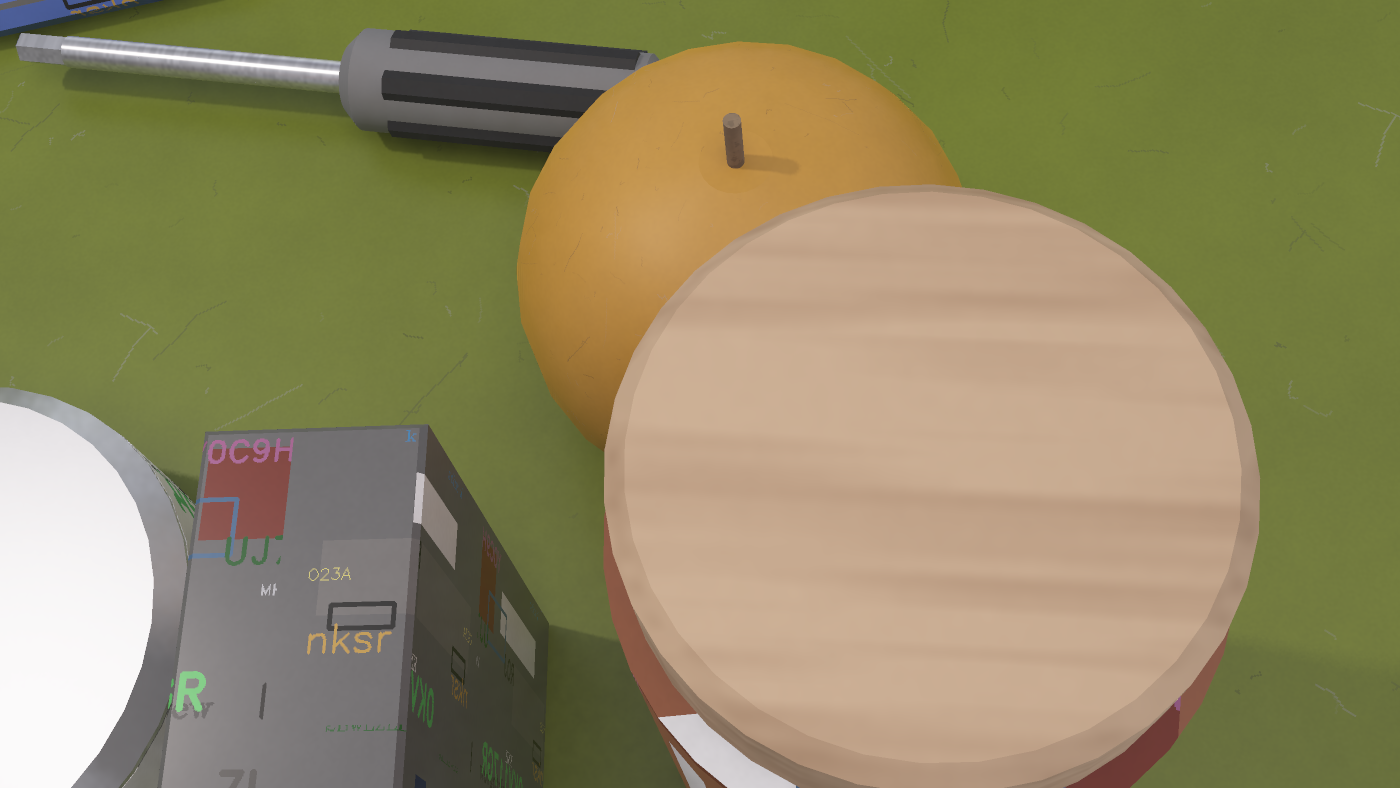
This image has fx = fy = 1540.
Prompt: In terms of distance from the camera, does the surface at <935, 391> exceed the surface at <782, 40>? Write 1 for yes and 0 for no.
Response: 0

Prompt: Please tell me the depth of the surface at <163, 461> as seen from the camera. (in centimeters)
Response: roughly 28cm

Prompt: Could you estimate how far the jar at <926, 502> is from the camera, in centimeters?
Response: roughly 13cm

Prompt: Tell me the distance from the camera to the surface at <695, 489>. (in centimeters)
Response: roughly 13cm

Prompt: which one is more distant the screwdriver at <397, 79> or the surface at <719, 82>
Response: the screwdriver at <397, 79>

